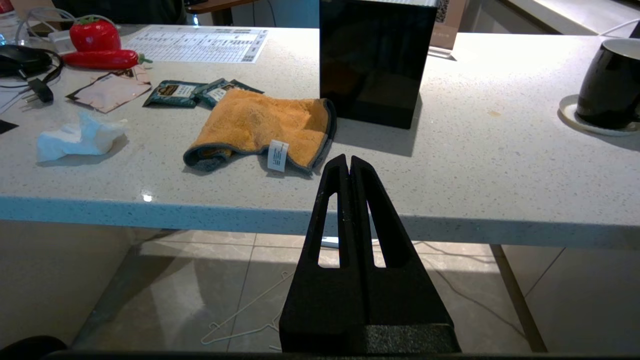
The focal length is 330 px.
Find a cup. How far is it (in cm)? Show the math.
Pixel: (607, 83)
Endpoints: (607, 39), (607, 129)
Apparent span = 129 - 39 = 90 px
Actual span: about 11.6 cm
Distance = focal length * actual span / apparent span = 330 * 11.6 / 90 = 42.5 cm
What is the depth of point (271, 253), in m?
1.30
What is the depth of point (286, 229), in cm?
31.7
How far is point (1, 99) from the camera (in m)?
0.45
